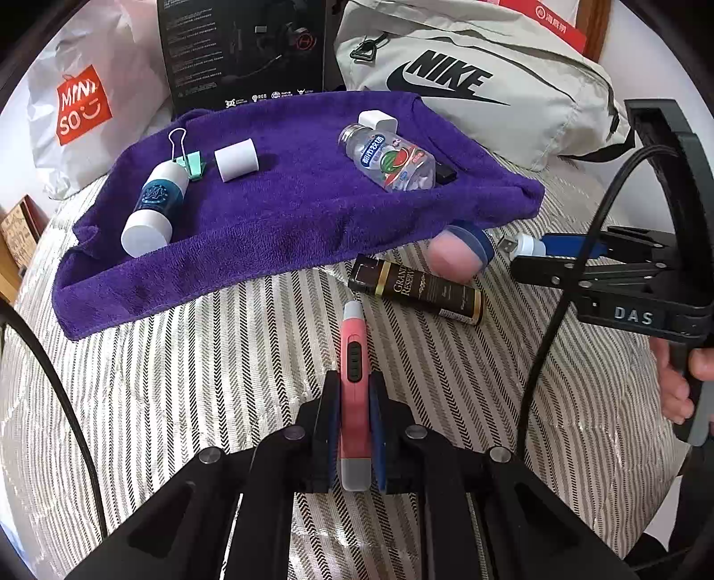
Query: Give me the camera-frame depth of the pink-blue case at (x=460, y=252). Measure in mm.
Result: 148 mm, roughly.
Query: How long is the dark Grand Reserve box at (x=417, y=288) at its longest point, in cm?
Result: close to 7.6 cm
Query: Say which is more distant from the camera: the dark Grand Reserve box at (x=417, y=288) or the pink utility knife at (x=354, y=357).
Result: The dark Grand Reserve box, by depth.
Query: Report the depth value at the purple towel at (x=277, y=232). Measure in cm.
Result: It's 12.8 cm away.
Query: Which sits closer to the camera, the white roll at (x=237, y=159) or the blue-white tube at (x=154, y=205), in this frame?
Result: The blue-white tube is closest.
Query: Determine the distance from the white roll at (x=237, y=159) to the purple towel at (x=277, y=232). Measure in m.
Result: The distance is about 0.101 m.
